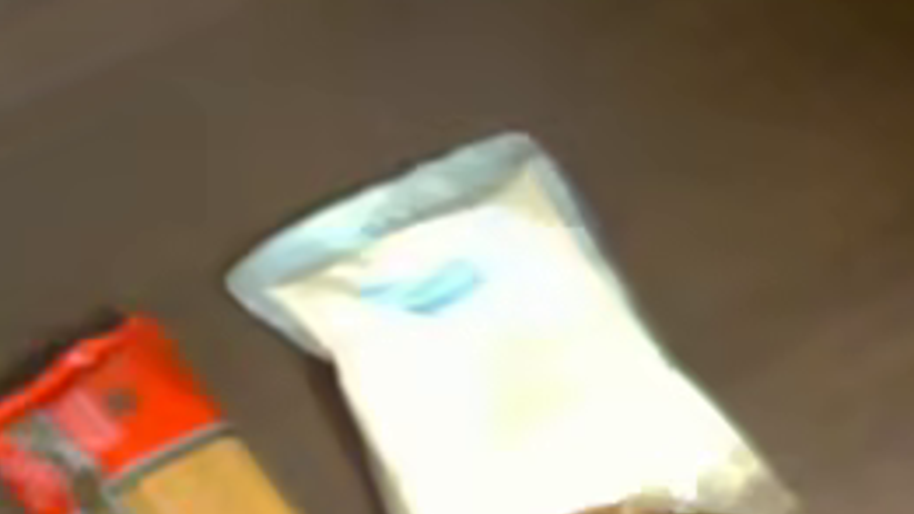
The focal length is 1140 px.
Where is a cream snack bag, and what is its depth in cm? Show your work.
Position in the image: (534, 414)
Endpoints: (382, 490), (633, 311)
Apparent span = sqrt((633 - 382)^2 + (490 - 311)^2) = 308 px
True span ≈ 13.3 cm
Depth = focal length * true span / apparent span = 1140 * 13.3 / 308 = 49.2 cm
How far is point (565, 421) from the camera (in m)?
0.479
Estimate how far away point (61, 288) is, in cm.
49.0
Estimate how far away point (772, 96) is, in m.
0.564
